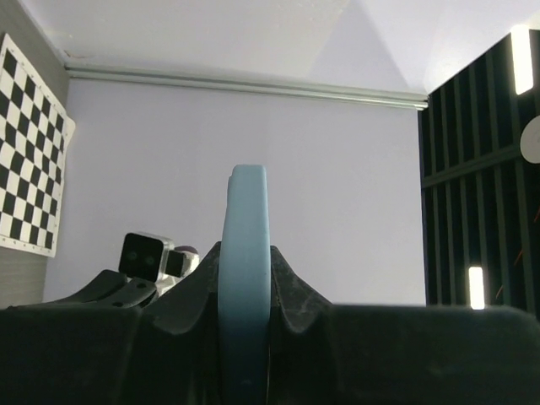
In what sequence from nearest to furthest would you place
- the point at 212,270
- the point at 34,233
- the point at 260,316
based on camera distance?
the point at 260,316 < the point at 212,270 < the point at 34,233

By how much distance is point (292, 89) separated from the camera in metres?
0.972

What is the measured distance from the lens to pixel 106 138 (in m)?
0.881

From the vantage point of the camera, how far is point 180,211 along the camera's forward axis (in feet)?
2.912

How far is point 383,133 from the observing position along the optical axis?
1022 mm

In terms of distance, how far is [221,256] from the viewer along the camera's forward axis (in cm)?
9.6

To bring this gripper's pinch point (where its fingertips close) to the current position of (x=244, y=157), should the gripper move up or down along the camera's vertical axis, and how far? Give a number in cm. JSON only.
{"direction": "up", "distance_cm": 13.5}

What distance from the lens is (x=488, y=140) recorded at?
7.801ft

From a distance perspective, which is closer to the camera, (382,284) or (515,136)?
(382,284)

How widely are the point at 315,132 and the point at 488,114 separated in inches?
77.21

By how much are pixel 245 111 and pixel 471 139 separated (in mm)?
2092

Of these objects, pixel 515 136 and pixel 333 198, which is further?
pixel 515 136

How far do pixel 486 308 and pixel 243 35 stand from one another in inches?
32.31

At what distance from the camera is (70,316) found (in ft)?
0.109

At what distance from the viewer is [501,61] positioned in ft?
7.711

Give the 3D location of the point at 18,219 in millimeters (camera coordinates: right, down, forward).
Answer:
(-460, 32, 634)

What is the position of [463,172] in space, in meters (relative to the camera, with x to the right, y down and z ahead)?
(1.282, -0.199, 2.483)

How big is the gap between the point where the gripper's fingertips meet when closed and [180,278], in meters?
0.214

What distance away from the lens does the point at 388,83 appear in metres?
0.969

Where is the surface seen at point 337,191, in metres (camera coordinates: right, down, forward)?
(0.177, -0.028, 0.971)

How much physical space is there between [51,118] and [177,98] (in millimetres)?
305

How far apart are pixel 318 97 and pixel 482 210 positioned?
179.5 centimetres

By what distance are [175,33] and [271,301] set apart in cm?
79.5

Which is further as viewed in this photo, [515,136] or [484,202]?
[484,202]

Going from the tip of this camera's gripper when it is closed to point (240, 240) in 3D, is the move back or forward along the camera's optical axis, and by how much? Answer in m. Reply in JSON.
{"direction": "back", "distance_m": 0.050}

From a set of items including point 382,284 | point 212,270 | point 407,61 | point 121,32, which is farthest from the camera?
point 382,284

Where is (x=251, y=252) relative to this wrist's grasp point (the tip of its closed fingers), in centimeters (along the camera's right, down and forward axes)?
(0.7, -0.6, -5.3)
